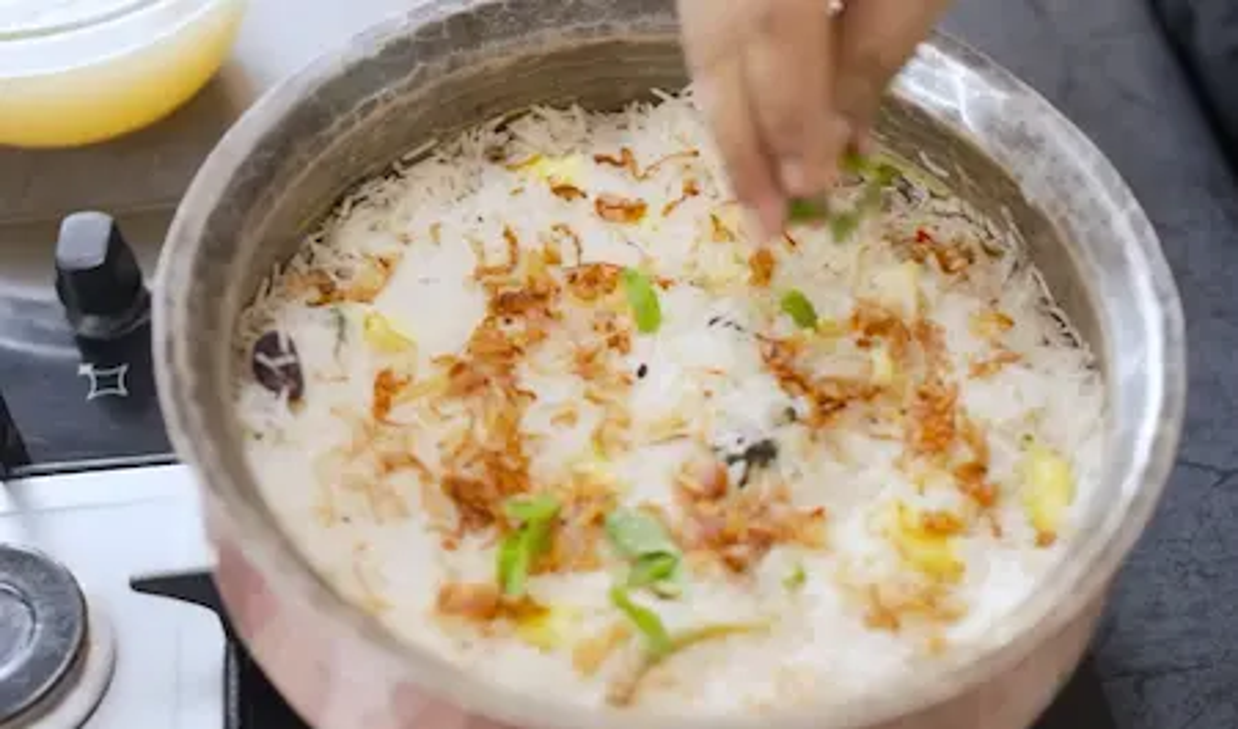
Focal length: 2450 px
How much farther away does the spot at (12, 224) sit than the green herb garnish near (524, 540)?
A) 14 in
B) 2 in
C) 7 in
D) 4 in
C
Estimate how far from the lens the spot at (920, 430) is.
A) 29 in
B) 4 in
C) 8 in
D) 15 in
A
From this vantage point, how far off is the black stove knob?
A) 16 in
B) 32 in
B
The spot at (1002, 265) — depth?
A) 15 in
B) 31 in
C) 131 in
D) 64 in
B
